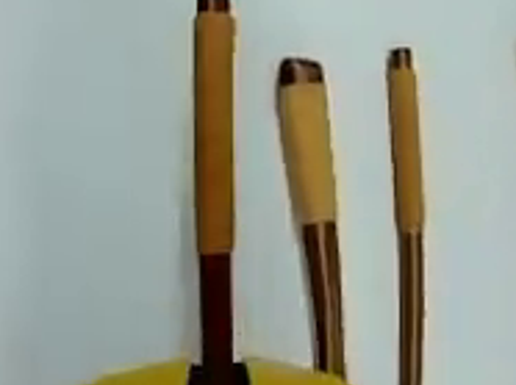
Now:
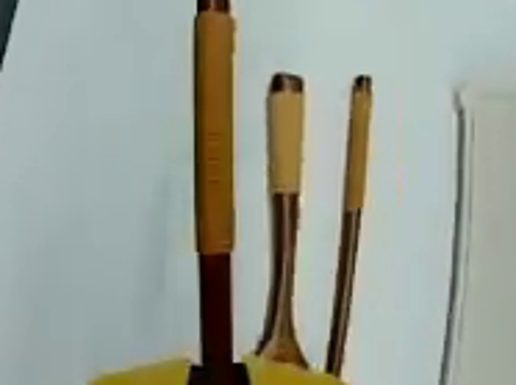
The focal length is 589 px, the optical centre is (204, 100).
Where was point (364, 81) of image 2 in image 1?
[403, 55]
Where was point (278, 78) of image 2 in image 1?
[288, 65]
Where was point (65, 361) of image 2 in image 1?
out of view
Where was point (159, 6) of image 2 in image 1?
out of view
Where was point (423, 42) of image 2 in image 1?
out of view
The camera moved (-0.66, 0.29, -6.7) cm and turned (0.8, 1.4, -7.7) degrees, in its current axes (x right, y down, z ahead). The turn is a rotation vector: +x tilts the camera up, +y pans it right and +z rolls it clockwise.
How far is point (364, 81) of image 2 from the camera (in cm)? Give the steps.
Match in image 1: (403, 55)
Lens distortion: too large to triangulate
Depth by eye ≈ 26.8 cm
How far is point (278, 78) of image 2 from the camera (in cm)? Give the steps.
Match in image 1: (288, 65)
Lens distortion: small
Without the rotation = (288, 65) rotated by (-0.8, -1.4, 7.7) degrees = (277, 84)
Disparity in y = 84 - 78 = 6 px, too small to triangulate
Depth by eye ≈ 26.7 cm
